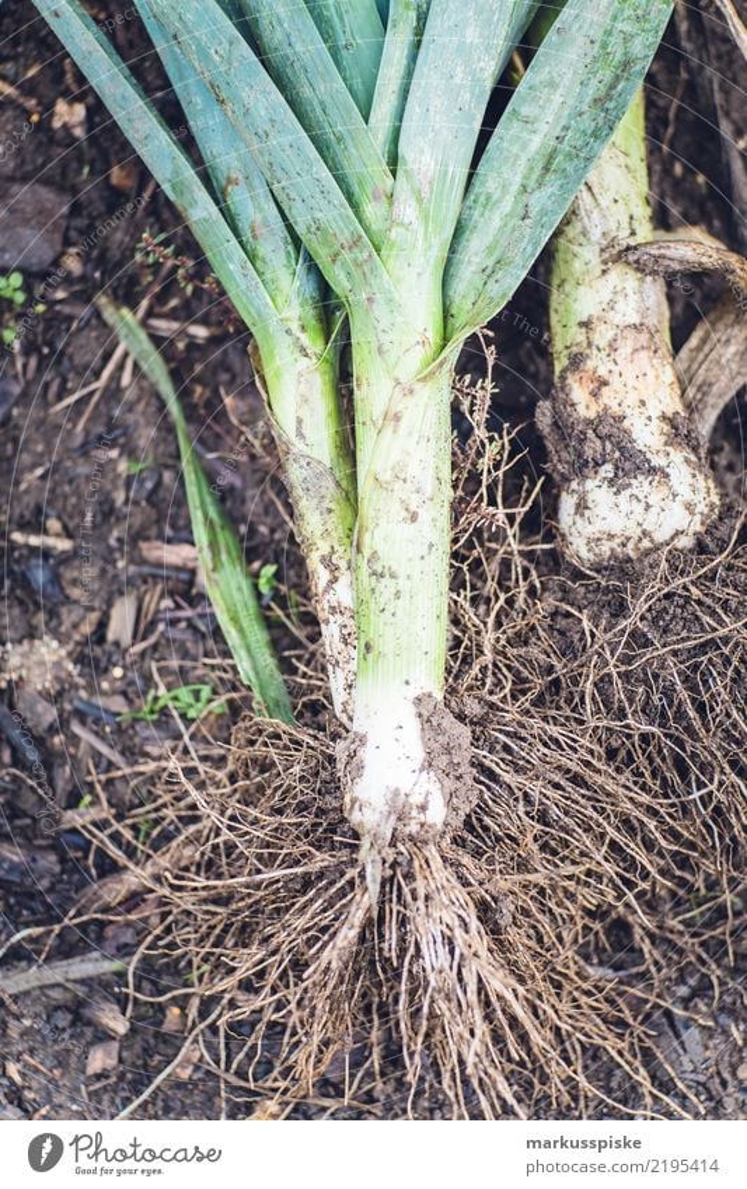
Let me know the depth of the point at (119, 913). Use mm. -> 613 mm.
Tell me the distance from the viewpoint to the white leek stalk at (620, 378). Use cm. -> Its depth is about 57 cm.
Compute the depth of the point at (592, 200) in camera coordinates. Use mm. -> Estimated at 575 mm.
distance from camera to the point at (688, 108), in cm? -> Estimated at 63 cm.
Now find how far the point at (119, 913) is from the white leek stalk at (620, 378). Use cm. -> About 30 cm apart.
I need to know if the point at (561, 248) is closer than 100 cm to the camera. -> Yes
